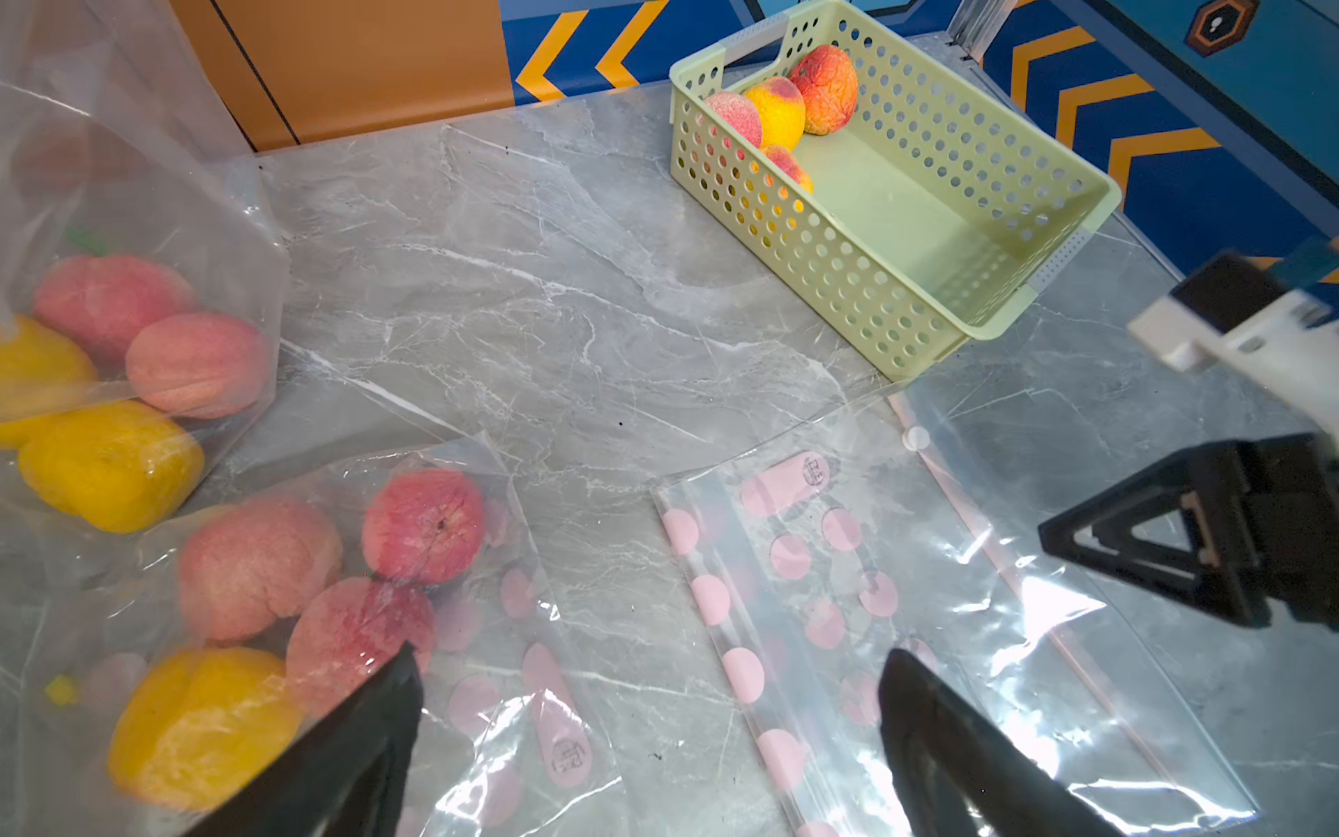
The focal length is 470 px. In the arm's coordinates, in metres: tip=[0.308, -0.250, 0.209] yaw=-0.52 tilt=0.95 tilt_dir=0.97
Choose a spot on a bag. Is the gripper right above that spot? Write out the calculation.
Bag: at (164, 702)
Going straight down, the gripper lands at: (617, 670)
Offset right in the picture ≈ -0.196 m
Offset up in the picture ≈ -0.011 m
Picture right, in the arm's axes = (cos(yaw), sin(yaw)) = (cos(-0.52), sin(-0.52)) = (0.868, -0.497)
Picture up, in the arm's axes = (-sin(yaw), cos(yaw)) = (0.497, 0.868)
Move = offset right · picture right + offset up · picture up = -0.196 · (0.868, -0.497) + (-0.011) · (0.497, 0.868) = (-0.176, 0.088) m
New position = tip + move = (0.308, -0.250) + (-0.176, 0.088) = (0.132, -0.162) m
Length of the move = √((-0.176)² + 0.088²) = 0.197 m
Lined up (within 0.02 m)? 0.197 ≥ 0.02, so no
